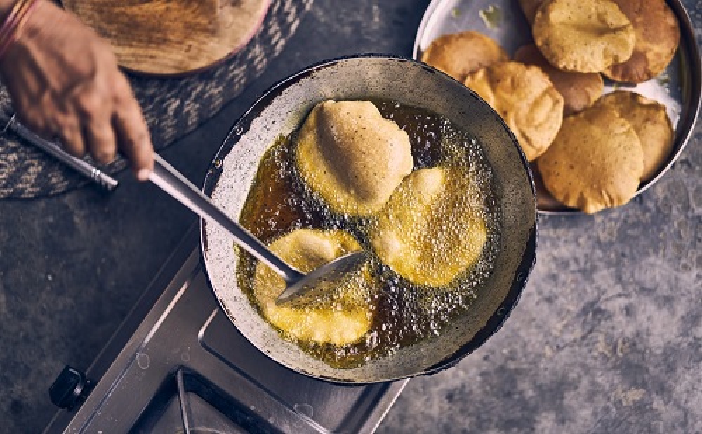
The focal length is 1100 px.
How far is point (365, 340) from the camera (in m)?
1.01
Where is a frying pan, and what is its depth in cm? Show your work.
Position in the image: (403, 91)
Opposite edges: (229, 136), (527, 277)
Size in the image = √((527 - 229)² + (277 - 136)²) = 330 px
Physical size ≈ 30.1 cm
Depth = focal length × physical size / size in the image = 1100 × 30.1 / 330 = 100.3 cm
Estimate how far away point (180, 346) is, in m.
1.03
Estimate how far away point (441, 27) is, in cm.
116.8
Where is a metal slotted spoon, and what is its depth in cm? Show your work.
Position in the image: (253, 245)
Opposite edges: (152, 174), (334, 287)
Size in the image = √((334 - 152)² + (287 - 174)²) = 214 px
Physical size ≈ 18.8 cm
Depth = focal length × physical size / size in the image = 1100 × 18.8 / 214 = 96.6 cm
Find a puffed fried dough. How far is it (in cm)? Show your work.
Position in the image: (323, 309)
Opposite edges: (282, 236), (348, 343)
Size in the image = √((348 - 282)² + (343 - 236)²) = 126 px
Physical size ≈ 11.5 cm
Depth = focal length × physical size / size in the image = 1100 × 11.5 / 126 = 100.4 cm
